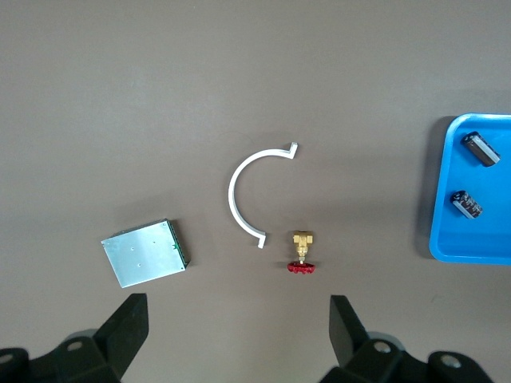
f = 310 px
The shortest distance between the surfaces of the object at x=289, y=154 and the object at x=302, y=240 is 5.2 cm.
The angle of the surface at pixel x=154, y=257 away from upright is 89 degrees.
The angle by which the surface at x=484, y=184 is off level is 1 degree.
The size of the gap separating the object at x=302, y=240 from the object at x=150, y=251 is 19.9 cm.
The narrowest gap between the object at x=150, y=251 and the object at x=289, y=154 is 11.1 cm.
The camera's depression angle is 79 degrees.
